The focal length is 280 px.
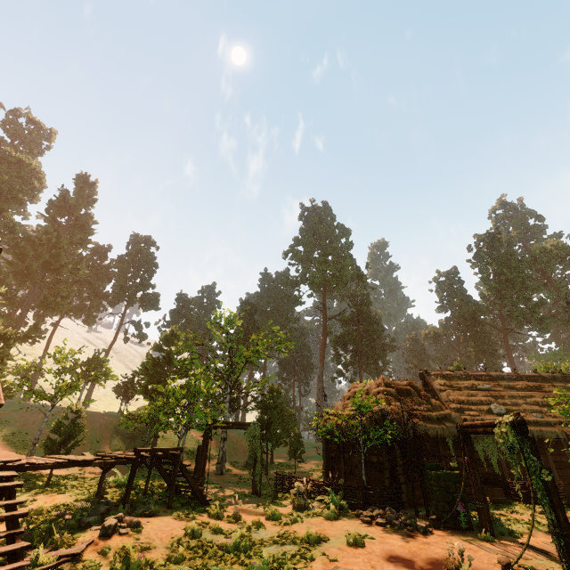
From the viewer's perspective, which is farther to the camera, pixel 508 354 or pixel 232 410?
pixel 508 354

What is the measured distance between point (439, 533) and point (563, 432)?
1405 centimetres

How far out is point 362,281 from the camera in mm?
59250

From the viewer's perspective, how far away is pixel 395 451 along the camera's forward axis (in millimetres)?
14547

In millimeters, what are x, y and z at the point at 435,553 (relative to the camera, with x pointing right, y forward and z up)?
(4420, 8344, -7861)

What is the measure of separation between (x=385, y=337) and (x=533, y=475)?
187 ft

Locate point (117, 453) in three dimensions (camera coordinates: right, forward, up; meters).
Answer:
(-6.35, 10.78, -6.38)

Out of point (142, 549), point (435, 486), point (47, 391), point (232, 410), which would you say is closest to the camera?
point (142, 549)

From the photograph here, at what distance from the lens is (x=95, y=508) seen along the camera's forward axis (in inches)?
356

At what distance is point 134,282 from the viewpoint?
51.3 m

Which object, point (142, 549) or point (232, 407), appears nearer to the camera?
point (142, 549)

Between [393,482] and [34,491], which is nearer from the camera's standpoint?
[34,491]

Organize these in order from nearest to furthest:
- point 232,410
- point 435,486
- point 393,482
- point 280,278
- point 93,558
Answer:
point 93,558 < point 435,486 < point 393,482 < point 232,410 < point 280,278

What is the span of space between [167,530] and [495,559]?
9.48 metres

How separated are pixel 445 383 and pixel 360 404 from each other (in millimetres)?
12638

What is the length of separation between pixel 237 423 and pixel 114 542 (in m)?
9.40

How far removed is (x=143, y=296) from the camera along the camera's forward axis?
47.8 metres

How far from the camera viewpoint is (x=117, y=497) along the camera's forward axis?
10883mm

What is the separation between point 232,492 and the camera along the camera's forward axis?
52.5ft

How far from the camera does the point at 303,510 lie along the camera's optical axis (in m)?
12.8

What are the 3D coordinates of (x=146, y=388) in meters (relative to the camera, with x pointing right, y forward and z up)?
(-14.84, 30.55, -11.12)

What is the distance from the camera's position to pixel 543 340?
61312mm

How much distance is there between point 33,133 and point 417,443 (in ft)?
211
